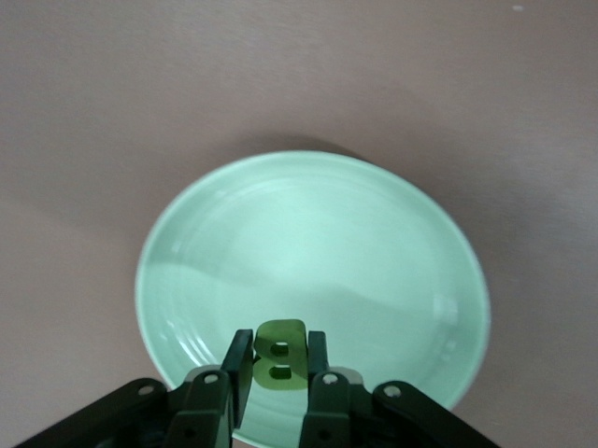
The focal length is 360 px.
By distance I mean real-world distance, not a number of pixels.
**Question:** need distance the spot at pixel column 542, row 21 to the spot at pixel column 68, row 384
**Answer:** 0.379 m

**Question:** Where along the depth axis is the spot at pixel column 94, row 407, counting from the camera?
**Answer:** 0.102 m

**Question:** Depth reading at the spot at pixel column 146, row 340?
**Answer:** 0.219 m

**Question:** Depth comparison between the spot at pixel column 542, row 21 and the spot at pixel column 554, row 214: which is farther?
**Answer:** the spot at pixel column 554, row 214

**Question:** What is the direct line distance between the spot at pixel column 94, row 407 and the spot at pixel column 397, row 226?
**Answer:** 0.160 m

**Question:** How far is the spot at pixel column 284, row 243 located from the spot at pixel column 554, row 214?
**Answer:** 0.151 m

